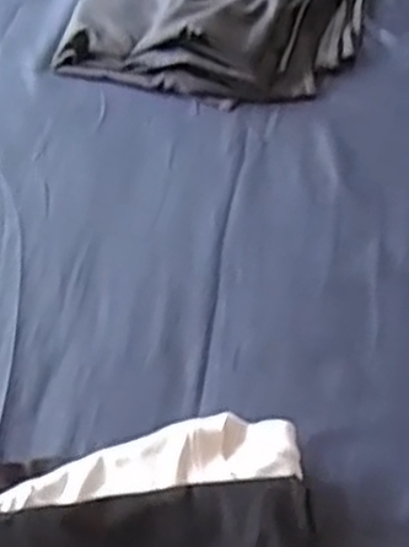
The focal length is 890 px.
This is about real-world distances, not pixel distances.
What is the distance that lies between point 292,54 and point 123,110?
0.615 feet

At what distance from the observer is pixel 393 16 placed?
3.382 ft

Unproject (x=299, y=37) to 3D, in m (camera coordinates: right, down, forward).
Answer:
(0.100, -0.250, 0.982)

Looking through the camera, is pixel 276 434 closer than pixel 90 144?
Yes

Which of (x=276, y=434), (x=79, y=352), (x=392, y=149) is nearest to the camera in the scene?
(x=276, y=434)

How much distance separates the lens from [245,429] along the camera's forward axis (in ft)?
2.142

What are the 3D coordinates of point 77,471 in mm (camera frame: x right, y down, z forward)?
(-92, 144, 636)

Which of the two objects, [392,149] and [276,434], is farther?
[392,149]

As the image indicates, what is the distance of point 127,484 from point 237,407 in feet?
0.390

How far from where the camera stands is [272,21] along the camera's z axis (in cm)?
96.5

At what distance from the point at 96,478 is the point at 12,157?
0.393 metres

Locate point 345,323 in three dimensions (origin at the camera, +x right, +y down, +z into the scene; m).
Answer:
(0.117, 0.043, 0.747)

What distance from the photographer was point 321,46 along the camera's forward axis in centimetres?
98.9

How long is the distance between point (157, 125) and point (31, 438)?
37.5cm

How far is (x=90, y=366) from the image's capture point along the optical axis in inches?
28.87

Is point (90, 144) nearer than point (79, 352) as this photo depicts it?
No

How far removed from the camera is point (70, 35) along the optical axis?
991 mm

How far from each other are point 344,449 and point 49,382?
0.797ft

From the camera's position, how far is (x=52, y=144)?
0.912 metres

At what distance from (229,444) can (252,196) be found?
28.4cm

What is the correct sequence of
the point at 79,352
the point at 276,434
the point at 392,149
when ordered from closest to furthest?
1. the point at 276,434
2. the point at 79,352
3. the point at 392,149

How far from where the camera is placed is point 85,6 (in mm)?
1019

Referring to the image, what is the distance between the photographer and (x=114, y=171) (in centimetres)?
88.2
